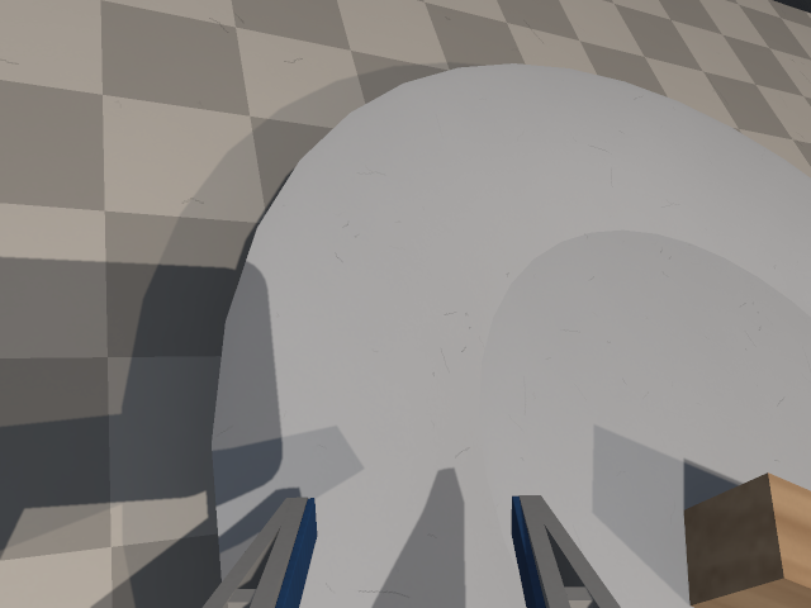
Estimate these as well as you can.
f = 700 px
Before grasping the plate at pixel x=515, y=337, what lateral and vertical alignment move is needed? Right 2.1 cm, up 0.6 cm.
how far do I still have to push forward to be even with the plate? 6.1 cm.
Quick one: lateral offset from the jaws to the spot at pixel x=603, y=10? Right 7.1 cm.
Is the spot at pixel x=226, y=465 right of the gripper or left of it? Left.
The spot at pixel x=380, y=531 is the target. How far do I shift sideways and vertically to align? Left 0.5 cm, down 0.9 cm.
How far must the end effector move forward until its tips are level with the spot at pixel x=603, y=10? 21.0 cm.
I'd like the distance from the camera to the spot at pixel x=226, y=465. 10.2 cm.
